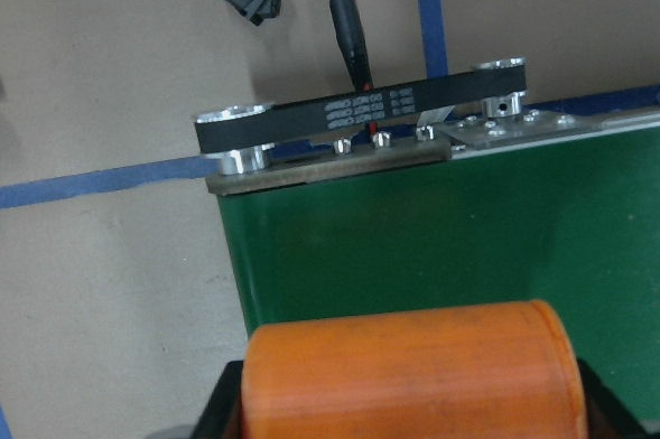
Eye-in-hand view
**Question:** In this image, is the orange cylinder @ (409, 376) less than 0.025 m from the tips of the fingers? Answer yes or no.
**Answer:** No

